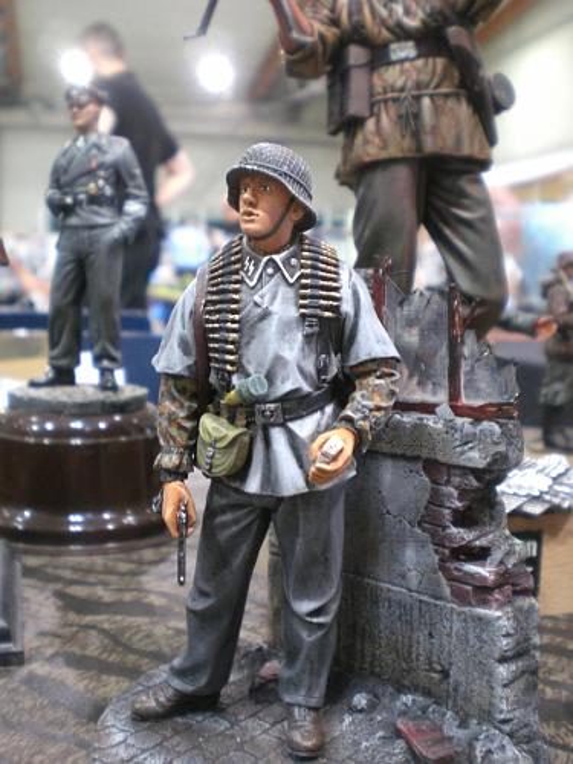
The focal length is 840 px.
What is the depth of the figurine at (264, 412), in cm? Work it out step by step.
Edge pixels: (275, 142), (157, 720)
Actual size ≈ 11.8 cm
Size in pixels = √((275 − 157)² + (720 − 142)²) = 590 px
Depth = focal length × actual size ÷ size in pixels = 840 × 11.8 ÷ 590 = 16.8 cm
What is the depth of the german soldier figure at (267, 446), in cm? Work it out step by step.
Edge pixels: (286, 146), (166, 719)
Actual size ≈ 11.7 cm
Size in pixels = √((286 − 166)² + (719 − 146)²) = 585 px
Depth = focal length × actual size ÷ size in pixels = 840 × 11.7 ÷ 585 = 16.8 cm
